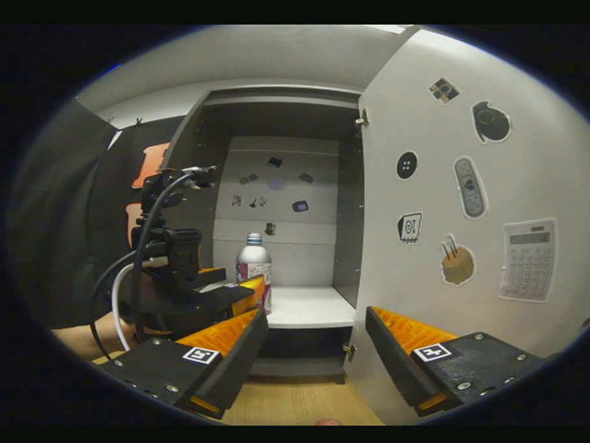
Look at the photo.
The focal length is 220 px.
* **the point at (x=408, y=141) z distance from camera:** 8.9 cm
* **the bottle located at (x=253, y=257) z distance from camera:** 13.9 cm
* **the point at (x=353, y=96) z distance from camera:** 16.4 cm
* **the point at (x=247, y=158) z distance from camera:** 25.1 cm
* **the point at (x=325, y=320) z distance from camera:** 13.9 cm
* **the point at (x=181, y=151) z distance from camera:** 13.9 cm
